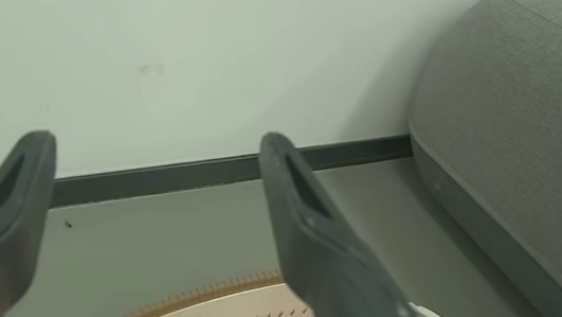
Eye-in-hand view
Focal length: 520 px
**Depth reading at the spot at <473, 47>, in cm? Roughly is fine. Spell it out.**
Sixty-seven centimetres

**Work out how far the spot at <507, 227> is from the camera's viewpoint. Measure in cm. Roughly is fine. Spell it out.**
Sixty-five centimetres

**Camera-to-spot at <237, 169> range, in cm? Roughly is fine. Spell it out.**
Seventy-six centimetres

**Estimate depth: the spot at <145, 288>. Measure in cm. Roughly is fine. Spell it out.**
Sixty centimetres

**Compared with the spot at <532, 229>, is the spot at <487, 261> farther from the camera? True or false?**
True

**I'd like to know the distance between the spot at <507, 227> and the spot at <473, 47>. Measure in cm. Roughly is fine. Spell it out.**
Twenty-one centimetres

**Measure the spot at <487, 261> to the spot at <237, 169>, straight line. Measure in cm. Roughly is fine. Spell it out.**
Thirty-five centimetres

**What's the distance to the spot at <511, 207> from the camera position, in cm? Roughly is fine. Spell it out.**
Sixty-four centimetres

